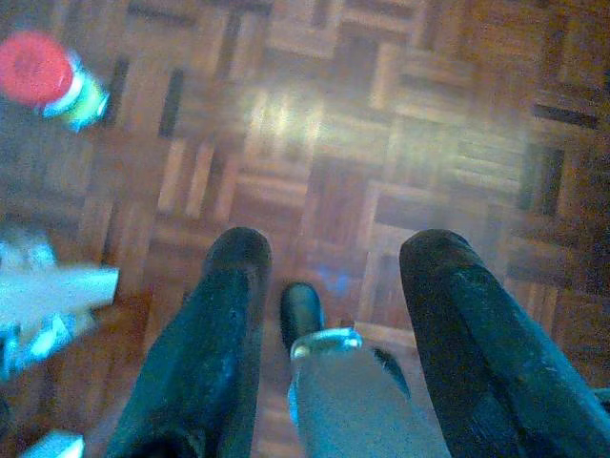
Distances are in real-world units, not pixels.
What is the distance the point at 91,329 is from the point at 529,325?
2.362 feet

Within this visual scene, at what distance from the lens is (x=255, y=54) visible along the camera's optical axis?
26.51 inches

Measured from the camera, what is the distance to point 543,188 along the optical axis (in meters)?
0.69

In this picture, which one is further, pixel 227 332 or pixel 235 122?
pixel 235 122

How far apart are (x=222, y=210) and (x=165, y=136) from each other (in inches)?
6.35

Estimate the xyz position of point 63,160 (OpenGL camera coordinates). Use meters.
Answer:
(-0.420, 0.117, -0.660)

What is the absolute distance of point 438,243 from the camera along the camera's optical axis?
90mm

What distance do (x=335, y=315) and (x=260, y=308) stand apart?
23.86 inches

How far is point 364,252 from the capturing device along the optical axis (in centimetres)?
66.6

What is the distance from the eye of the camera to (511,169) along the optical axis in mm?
684

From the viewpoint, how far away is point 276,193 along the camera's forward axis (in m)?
0.67

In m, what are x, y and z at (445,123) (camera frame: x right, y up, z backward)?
(0.244, 0.186, -0.681)

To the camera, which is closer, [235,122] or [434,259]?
[434,259]

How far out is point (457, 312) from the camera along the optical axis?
0.07 meters

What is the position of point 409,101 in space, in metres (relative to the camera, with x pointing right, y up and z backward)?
(0.179, 0.224, -0.681)

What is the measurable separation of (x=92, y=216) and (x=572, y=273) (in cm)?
84.1

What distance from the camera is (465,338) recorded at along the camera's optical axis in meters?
0.06

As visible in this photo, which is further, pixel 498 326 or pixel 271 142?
pixel 271 142

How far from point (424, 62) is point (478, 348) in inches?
28.49

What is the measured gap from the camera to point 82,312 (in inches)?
25.33

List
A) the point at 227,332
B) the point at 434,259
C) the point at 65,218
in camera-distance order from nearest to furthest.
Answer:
the point at 227,332 → the point at 434,259 → the point at 65,218

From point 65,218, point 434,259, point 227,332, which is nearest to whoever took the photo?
point 227,332

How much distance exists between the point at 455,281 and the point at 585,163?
78.9 centimetres
